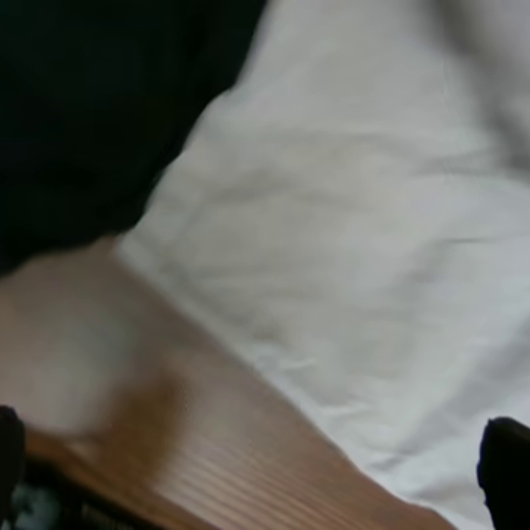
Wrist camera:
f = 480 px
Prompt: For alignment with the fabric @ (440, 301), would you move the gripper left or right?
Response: right

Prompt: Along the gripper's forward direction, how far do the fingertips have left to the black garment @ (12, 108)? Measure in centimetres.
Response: 19.8

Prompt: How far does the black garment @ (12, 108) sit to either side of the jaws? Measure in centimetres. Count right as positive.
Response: -13.1

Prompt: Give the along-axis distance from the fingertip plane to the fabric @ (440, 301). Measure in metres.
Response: 0.207

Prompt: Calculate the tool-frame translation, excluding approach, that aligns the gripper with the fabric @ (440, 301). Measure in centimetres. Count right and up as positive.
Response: (12.4, -9.0)

